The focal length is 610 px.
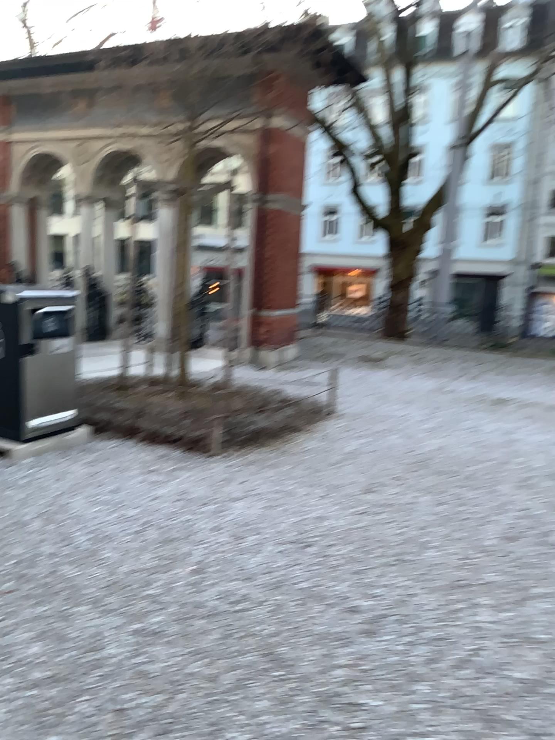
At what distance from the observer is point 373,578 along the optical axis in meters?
3.24

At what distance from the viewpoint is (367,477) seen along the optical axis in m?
4.92

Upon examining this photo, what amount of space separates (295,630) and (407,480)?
237cm

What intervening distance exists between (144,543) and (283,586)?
0.90m

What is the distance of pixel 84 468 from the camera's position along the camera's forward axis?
4.78 metres

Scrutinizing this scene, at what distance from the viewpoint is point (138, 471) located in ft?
15.8

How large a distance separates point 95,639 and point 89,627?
9 cm

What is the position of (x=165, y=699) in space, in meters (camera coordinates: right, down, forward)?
(-0.41, 1.24, 2.25)

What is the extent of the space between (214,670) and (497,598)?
1.52m

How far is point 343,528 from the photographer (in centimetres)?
388

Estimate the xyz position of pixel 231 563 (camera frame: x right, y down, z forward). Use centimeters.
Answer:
(-24, 110, 332)

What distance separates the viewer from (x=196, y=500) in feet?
14.0

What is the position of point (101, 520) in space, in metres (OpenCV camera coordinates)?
(-1.09, 0.98, 3.80)

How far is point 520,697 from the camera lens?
234cm

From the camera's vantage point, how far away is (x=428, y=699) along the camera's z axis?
230cm

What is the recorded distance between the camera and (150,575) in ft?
10.3
